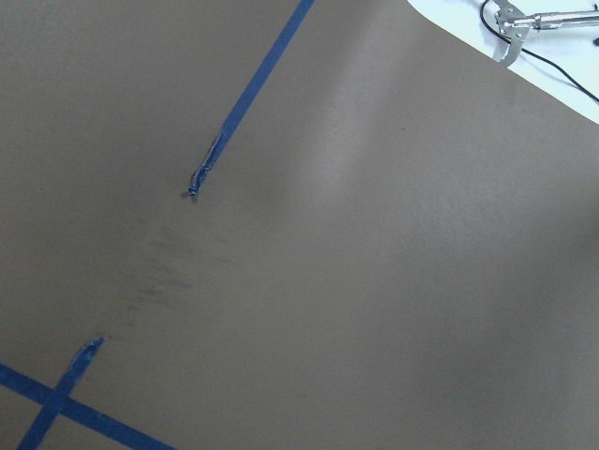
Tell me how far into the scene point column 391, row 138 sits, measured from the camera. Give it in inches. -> 13.9 in.
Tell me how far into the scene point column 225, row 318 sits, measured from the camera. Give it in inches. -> 11.3 in.
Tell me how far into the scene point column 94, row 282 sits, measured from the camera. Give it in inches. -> 10.8 in.
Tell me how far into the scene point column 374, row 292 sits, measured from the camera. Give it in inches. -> 12.5 in.
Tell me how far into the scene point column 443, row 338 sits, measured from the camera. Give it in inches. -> 12.6 in.
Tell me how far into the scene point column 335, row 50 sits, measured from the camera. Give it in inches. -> 14.3 in.
